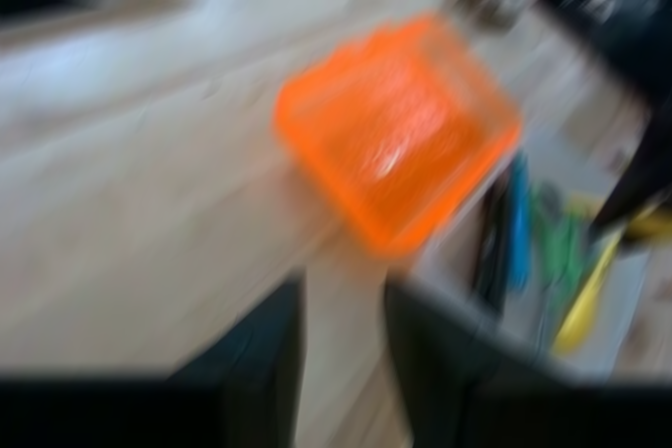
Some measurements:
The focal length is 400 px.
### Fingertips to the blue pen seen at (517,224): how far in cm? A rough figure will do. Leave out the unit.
26

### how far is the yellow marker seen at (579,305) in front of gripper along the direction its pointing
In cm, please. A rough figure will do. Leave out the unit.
16

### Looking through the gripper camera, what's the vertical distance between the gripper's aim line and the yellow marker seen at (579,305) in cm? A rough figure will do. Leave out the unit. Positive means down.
10

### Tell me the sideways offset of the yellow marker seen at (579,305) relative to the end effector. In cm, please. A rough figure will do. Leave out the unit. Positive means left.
-19

